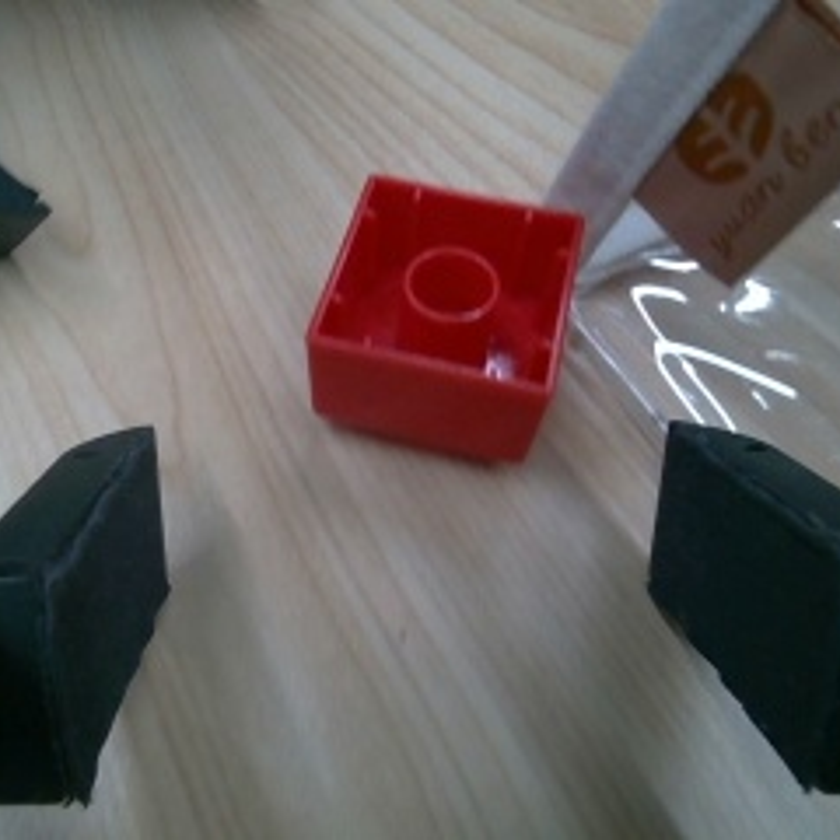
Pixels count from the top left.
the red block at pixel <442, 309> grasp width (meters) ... 0.03
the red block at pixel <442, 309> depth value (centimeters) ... 11
